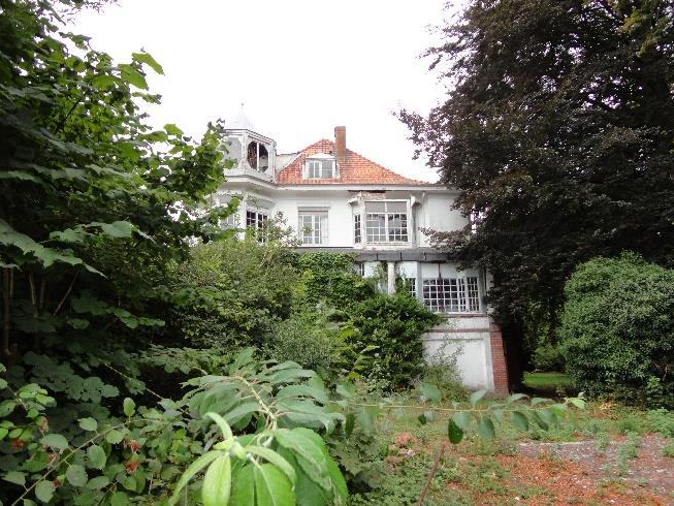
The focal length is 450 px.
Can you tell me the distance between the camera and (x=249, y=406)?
0.94 m

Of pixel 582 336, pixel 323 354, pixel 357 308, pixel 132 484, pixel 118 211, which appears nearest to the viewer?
pixel 132 484

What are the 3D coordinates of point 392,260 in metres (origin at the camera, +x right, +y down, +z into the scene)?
(2.22, 0.31, 17.83)

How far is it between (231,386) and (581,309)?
1299 cm

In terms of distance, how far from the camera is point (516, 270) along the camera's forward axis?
48.8 feet

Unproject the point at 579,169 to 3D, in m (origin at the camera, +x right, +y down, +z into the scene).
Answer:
(7.54, -2.58, 13.92)

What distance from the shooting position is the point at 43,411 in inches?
87.6

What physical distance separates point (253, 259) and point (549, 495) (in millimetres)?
7291

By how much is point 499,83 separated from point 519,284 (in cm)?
724

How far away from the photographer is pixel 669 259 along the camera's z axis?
12.2 meters

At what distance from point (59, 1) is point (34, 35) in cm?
33

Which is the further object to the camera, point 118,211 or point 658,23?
point 658,23

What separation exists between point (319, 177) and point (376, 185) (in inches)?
112

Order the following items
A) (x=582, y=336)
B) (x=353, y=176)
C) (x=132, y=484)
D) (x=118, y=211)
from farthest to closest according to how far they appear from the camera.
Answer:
(x=353, y=176) → (x=582, y=336) → (x=118, y=211) → (x=132, y=484)

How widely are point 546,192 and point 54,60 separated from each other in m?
13.7

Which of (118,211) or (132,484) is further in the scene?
(118,211)

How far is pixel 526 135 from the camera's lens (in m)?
14.1

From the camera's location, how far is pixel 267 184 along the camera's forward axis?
19344mm

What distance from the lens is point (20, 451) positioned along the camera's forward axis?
2004 millimetres

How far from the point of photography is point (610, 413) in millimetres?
10156

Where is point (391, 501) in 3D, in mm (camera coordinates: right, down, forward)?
(577, 2619, 4727)

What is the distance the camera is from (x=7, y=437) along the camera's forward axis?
2.08 m

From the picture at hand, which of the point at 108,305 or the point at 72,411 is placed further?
the point at 108,305
